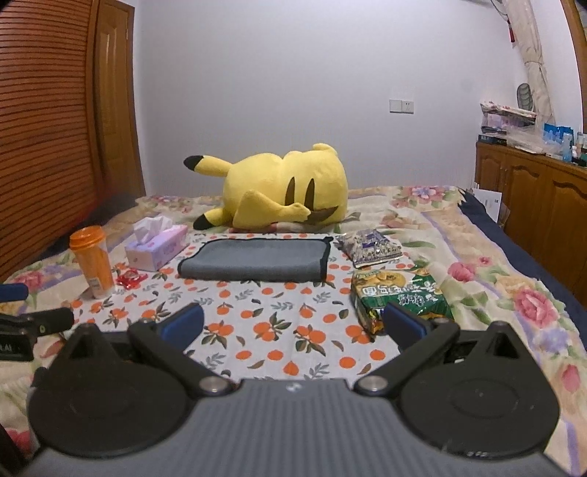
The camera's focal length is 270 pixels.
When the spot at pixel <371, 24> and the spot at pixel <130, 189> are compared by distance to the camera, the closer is the spot at pixel <371, 24>.
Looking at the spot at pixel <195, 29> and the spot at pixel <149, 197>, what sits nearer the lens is the spot at pixel <149, 197>.
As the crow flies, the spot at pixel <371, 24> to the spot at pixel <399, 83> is 1.6 feet.
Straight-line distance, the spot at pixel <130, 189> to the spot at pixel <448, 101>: 7.8 feet.
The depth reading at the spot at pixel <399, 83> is 4.9 feet.
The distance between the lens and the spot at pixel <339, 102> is 5.2 feet.
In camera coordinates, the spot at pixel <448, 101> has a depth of 4.8 feet.
